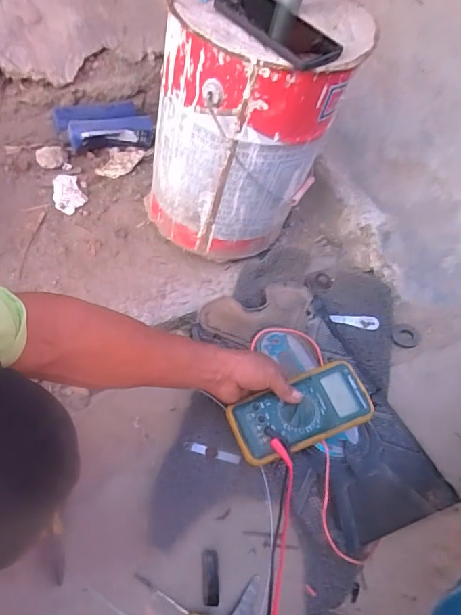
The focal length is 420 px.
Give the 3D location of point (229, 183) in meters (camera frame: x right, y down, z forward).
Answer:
(-0.013, -0.182, 0.711)

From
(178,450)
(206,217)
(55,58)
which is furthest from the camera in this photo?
(55,58)

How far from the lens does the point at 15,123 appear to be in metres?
0.978

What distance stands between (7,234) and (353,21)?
2.168 ft

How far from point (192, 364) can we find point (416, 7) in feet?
3.608

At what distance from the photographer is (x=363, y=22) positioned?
0.701m

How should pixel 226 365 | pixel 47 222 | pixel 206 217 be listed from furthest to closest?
pixel 47 222, pixel 206 217, pixel 226 365

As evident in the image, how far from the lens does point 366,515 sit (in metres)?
0.574

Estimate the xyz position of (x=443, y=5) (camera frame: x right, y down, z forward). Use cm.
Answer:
(46.7, -67.7, 123.3)

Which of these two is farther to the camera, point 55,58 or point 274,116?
point 55,58

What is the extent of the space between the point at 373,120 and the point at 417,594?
2.985ft

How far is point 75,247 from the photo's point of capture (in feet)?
2.700

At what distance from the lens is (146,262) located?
83.9cm

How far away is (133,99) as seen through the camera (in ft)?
3.590

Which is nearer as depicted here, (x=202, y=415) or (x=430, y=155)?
(x=202, y=415)

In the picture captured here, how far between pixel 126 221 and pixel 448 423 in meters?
0.709

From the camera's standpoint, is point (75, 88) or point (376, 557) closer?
point (376, 557)

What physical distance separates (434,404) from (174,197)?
57.1cm

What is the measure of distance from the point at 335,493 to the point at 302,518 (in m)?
0.063

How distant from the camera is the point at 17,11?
0.935 meters

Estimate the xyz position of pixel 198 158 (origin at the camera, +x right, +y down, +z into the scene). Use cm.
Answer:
(-6.2, -22.0, 70.1)

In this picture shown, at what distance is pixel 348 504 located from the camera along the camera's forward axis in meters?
0.578

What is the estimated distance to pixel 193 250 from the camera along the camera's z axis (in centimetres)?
83.5
